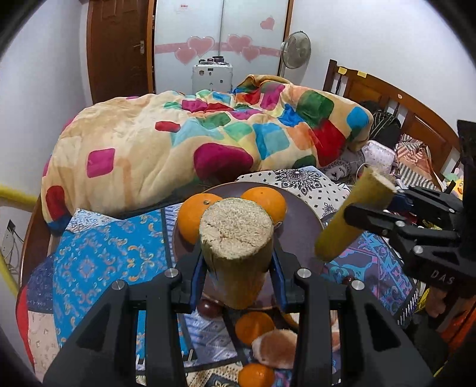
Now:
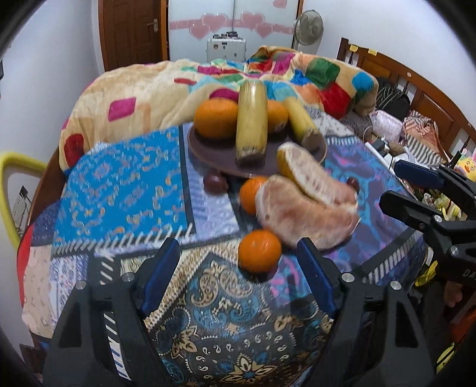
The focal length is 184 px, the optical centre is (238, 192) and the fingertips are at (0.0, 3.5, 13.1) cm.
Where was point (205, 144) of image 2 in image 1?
[192, 251]
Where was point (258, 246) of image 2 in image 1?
[254, 375]
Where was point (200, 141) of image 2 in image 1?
[186, 249]
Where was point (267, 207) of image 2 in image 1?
[263, 353]
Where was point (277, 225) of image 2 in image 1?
[272, 363]
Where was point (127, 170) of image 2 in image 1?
[113, 274]
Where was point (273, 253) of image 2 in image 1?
[267, 379]
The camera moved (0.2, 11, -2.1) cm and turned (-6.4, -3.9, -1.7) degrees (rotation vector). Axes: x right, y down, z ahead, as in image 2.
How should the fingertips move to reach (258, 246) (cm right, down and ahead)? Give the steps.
In image 1: (254, 375)
Lens distortion: too large to triangulate
Depth by eye ≈ 12.6 cm
Right of the camera ≈ 1.4 cm
Down from the camera ≈ 3.9 cm
Offset = (right, down, depth) - fingertips = (1.4, 3.9, 12.6) - (0.0, 3.5, 13.1) = (1.4, 0.4, -0.5) cm
Between the fingers? yes
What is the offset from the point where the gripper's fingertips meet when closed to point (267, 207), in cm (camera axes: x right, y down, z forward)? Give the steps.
In image 1: (263, 353)
Lens distortion: too large to triangulate
Depth by eye ≈ 13.9 cm
Right of the camera = (x - centre x) * depth / focal length = (267 - 238) * 13.9 / 184 = 2.2 cm
Down from the camera = (y - centre y) * depth / focal length = (207 - 192) * 13.9 / 184 = 1.1 cm
Offset = (right, down, depth) - fingertips = (2.2, 1.1, 13.9) - (0.0, 3.5, 13.1) = (2.2, -2.4, 0.8) cm
Between the fingers? no
